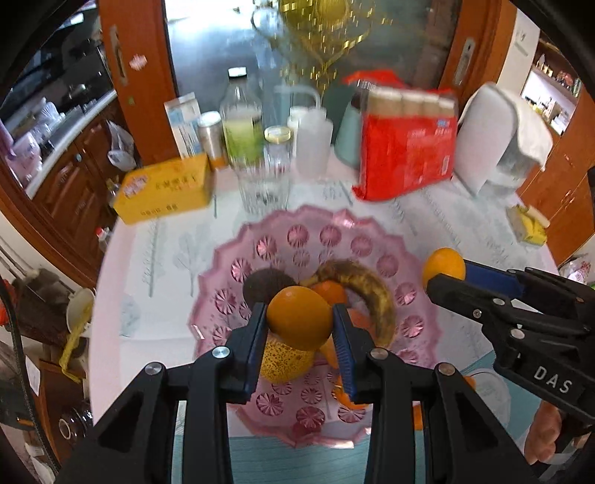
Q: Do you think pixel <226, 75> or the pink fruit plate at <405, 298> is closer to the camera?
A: the pink fruit plate at <405, 298>
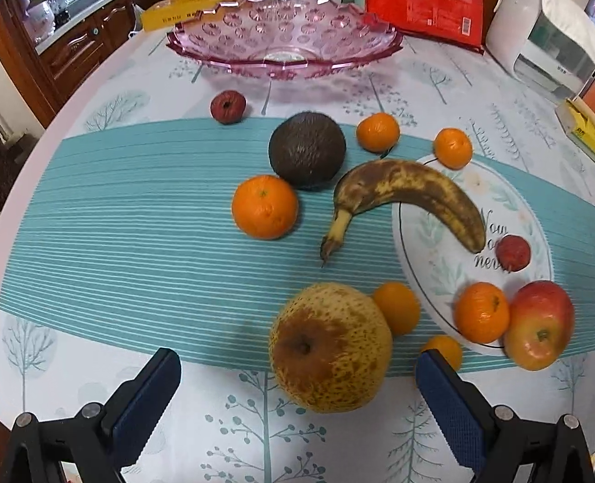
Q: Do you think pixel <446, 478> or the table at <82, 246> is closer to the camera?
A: pixel <446, 478>
